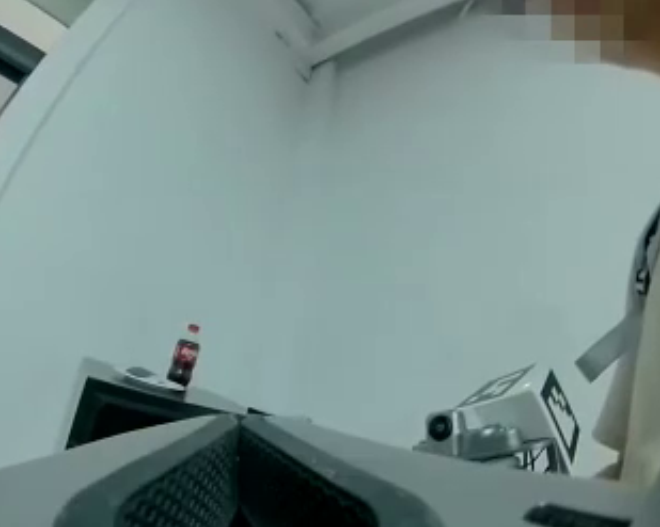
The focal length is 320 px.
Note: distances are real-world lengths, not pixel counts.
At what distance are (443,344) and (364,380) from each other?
234 millimetres

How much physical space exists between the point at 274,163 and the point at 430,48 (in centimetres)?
90.0

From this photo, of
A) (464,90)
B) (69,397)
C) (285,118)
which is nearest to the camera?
(69,397)

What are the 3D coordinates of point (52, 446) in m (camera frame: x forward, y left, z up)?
(0.516, 0.630, -0.460)

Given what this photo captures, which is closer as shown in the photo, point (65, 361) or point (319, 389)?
point (65, 361)

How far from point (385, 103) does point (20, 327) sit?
149.6cm

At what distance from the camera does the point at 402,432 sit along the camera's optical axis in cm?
80.0

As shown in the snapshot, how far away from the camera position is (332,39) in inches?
59.06

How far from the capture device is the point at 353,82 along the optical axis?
4.867 ft

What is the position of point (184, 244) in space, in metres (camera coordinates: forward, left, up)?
(0.904, 0.435, 0.060)

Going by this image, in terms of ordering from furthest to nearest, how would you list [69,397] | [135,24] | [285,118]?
[285,118] → [135,24] → [69,397]

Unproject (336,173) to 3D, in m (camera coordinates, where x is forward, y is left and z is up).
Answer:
(1.285, -0.033, 0.356)

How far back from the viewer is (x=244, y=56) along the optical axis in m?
1.21

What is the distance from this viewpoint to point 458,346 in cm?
84.5

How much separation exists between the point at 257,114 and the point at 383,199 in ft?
2.04

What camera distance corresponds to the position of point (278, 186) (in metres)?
1.31

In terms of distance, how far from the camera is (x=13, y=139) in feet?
1.55

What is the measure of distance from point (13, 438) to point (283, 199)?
1220 mm

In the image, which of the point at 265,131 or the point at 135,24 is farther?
the point at 265,131

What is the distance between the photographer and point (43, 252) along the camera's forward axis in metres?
0.55

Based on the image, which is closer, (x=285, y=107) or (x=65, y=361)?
(x=65, y=361)

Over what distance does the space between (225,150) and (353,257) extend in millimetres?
588

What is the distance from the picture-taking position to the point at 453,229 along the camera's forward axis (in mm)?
983
